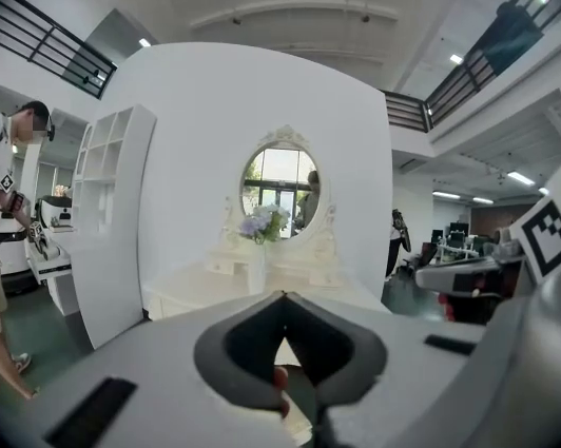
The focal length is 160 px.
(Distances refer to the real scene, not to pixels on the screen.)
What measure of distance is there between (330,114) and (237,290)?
1112 mm

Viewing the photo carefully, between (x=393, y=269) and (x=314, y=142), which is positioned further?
(x=393, y=269)

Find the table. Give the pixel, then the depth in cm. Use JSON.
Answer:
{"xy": [197, 284], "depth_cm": 64.2}

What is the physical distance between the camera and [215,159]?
96.2cm

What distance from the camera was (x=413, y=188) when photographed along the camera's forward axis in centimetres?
328.2

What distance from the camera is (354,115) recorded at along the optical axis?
2.727 feet

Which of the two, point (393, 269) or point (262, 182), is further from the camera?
point (393, 269)

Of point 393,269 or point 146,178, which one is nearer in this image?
point 146,178

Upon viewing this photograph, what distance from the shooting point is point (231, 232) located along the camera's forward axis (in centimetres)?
89.6

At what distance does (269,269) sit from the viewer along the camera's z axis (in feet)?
2.69

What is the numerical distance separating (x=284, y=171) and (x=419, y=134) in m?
3.12

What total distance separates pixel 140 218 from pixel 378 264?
1.78m

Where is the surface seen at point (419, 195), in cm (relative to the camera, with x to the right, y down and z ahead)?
(361.0, -69.1, 327.6)

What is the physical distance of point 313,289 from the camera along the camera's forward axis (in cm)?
70.4

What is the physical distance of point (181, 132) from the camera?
3.299ft

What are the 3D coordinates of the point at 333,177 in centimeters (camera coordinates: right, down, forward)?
(30.7, -26.6, 86.0)

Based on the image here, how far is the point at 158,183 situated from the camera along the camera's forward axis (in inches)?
41.55

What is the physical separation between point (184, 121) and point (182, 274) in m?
1.12
